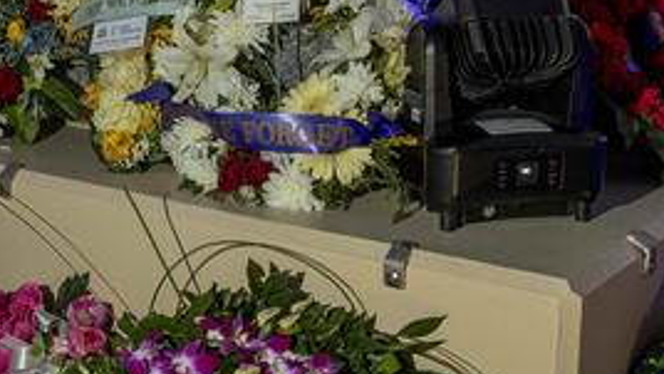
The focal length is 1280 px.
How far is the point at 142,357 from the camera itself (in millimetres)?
2045

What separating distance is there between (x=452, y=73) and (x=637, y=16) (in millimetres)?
722

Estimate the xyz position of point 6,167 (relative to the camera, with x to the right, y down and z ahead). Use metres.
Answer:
(-0.72, -0.04, 2.76)

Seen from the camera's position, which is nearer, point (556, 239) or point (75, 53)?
point (556, 239)

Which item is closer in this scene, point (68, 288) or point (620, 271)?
point (620, 271)

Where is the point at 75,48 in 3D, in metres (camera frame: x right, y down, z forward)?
(-0.64, -0.35, 3.13)

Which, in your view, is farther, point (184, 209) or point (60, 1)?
point (60, 1)

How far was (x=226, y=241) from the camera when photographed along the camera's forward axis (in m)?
2.36

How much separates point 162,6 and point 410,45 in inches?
26.4

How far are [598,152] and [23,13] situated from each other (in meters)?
1.60

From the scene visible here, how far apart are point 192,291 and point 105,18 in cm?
76

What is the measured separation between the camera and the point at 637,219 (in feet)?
7.77

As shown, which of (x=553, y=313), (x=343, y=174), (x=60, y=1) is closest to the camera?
(x=553, y=313)

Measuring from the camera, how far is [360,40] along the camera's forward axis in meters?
2.48

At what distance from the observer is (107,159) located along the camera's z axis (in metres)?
2.74

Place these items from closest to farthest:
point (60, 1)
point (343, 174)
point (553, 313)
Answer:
point (553, 313)
point (343, 174)
point (60, 1)

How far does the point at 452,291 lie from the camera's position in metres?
2.06

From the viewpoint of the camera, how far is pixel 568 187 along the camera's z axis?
229cm

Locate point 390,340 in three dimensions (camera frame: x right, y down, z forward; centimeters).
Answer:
(9, 24, 207)

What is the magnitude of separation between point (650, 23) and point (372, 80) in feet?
2.39

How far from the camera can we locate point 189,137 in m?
2.52

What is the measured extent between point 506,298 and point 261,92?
30.7 inches

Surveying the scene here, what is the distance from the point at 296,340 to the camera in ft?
6.76
